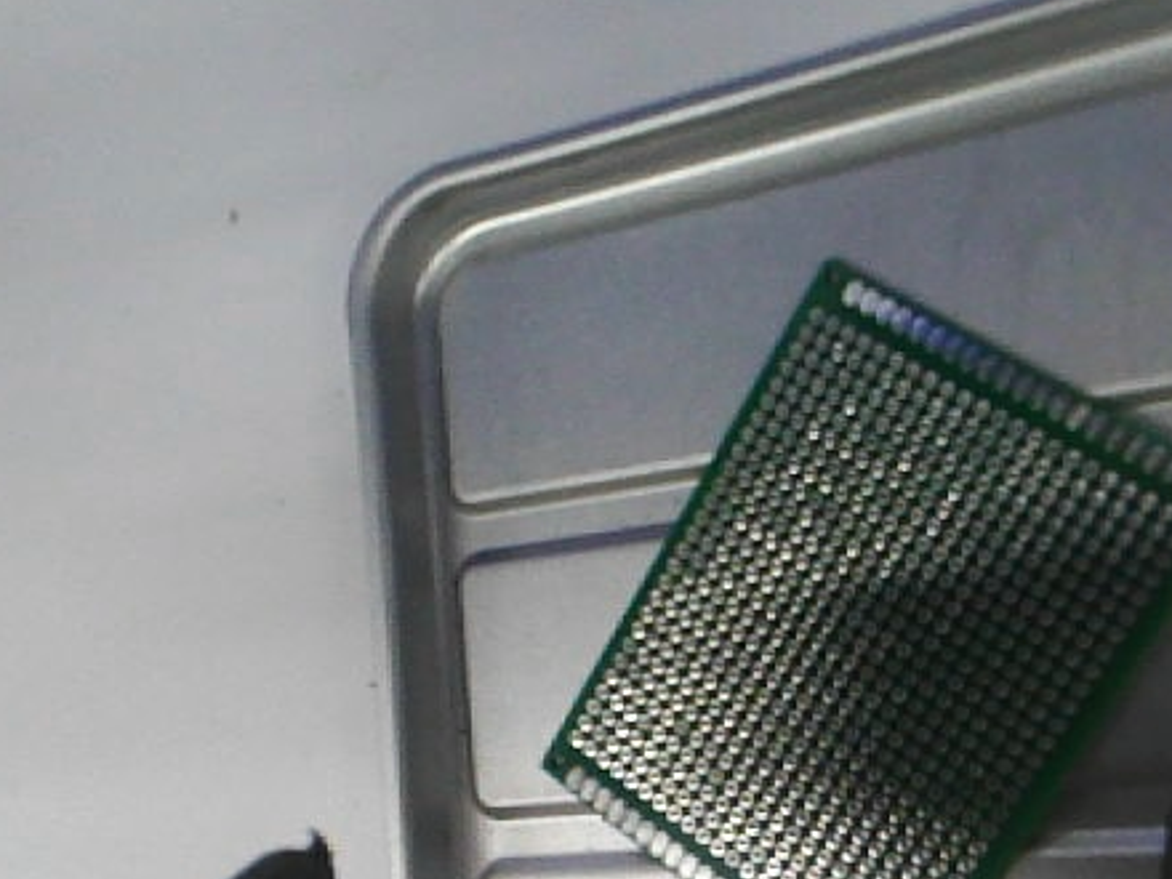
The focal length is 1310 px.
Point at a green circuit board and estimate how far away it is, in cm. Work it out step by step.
Pixel: (930, 550)
Edge pixels: (680, 520), (1071, 764)
Size in the image = sqrt((1071 - 680)**2 + (764 - 520)**2) = 461 px
True size ~ 6.0 cm
Distance from the camera = focal length * true size / size in the image = 1310 * 6.0 / 461 = 17.0 cm
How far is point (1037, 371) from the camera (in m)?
0.16
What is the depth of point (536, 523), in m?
0.19
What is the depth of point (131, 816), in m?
0.22
